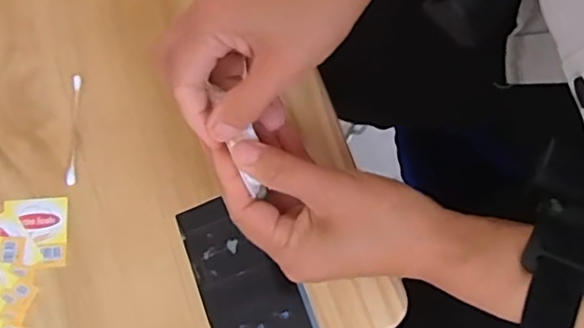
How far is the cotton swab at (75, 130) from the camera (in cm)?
36.8
